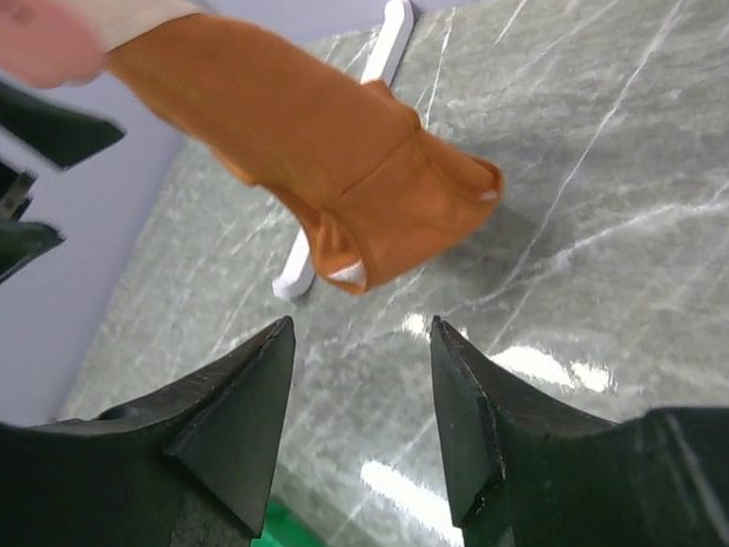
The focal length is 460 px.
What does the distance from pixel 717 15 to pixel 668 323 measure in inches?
9.22

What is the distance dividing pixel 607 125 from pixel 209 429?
0.378 metres

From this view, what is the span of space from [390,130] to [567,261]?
173 millimetres

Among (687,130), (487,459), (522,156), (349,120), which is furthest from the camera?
(522,156)

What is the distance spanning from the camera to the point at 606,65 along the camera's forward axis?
37.1cm

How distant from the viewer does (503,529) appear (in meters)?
0.068

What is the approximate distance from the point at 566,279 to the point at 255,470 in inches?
11.42

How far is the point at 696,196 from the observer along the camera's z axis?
29.8 centimetres

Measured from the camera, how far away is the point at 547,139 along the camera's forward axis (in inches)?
15.08

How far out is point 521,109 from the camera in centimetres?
40.9

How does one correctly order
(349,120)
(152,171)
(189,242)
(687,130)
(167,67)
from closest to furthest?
(167,67) → (349,120) → (687,130) → (189,242) → (152,171)

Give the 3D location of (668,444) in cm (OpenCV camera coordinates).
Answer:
(2.2, 1.2, 3.2)

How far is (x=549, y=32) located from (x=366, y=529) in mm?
463

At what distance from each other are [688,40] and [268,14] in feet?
1.814

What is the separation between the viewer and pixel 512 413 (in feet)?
0.244

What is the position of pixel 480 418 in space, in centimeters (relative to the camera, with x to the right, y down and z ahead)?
(1.9, 2.3, 7.4)

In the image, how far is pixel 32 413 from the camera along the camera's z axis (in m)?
0.779

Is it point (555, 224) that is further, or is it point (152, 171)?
point (152, 171)

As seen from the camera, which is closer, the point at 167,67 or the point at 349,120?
the point at 167,67

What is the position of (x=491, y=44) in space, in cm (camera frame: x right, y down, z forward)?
(12.7, -23.1, 45.8)

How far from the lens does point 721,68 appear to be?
1.034ft

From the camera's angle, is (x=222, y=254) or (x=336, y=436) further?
(x=222, y=254)

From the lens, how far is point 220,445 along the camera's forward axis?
3.28 inches
